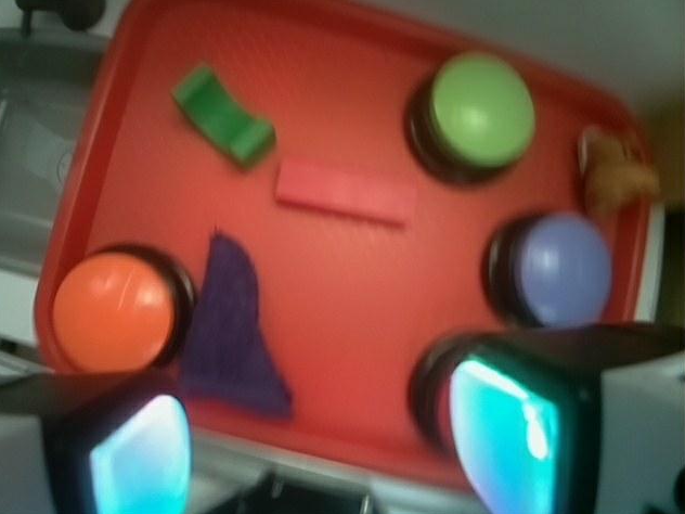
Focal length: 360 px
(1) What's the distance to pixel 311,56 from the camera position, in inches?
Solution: 9.9
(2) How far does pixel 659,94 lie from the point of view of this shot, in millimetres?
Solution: 245
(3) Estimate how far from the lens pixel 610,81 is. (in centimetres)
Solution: 25.3
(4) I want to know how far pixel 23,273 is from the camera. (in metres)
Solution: 0.222
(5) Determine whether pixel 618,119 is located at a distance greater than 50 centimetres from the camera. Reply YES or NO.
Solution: NO
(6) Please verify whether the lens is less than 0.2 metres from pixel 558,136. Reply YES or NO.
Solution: NO
